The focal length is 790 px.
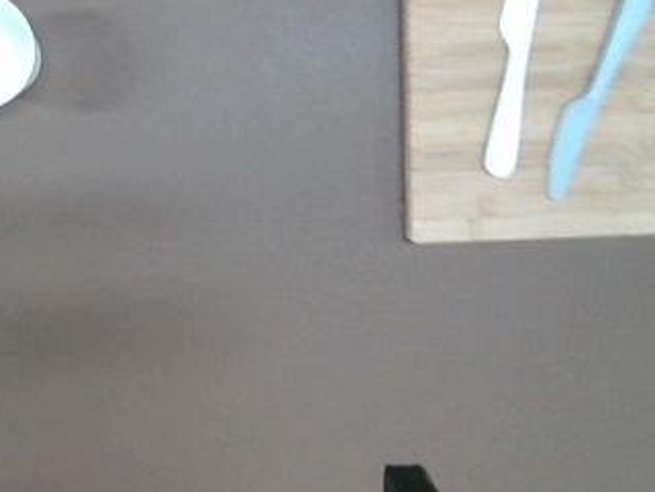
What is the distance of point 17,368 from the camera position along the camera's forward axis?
591 millimetres

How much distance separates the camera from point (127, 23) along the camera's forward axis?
22.12 inches

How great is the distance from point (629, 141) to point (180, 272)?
35.4cm

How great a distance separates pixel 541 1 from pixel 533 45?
33 millimetres

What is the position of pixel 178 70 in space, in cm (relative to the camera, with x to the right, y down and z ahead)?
(-11.1, -13.1, 57.4)

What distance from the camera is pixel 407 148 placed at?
0.607 m

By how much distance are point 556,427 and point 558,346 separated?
0.067m

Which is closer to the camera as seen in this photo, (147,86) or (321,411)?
(147,86)

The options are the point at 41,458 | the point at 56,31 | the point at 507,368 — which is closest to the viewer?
the point at 56,31

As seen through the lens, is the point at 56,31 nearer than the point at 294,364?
Yes

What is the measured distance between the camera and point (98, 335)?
0.598 m

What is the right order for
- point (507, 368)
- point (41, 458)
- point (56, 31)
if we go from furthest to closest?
point (507, 368)
point (41, 458)
point (56, 31)

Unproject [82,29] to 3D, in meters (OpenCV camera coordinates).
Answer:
(-0.181, -0.160, 0.557)

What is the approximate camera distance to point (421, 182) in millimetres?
612

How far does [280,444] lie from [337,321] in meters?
0.108

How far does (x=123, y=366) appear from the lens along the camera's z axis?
0.605 metres

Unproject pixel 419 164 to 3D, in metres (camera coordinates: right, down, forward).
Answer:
(0.067, -0.062, 0.609)

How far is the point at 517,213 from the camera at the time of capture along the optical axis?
628 mm

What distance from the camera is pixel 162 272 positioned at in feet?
1.962

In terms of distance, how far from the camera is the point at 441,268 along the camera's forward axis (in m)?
0.636

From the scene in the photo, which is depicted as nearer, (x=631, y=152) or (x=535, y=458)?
(x=631, y=152)

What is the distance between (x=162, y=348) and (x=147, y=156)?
14.9 cm

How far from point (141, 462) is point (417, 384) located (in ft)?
0.741
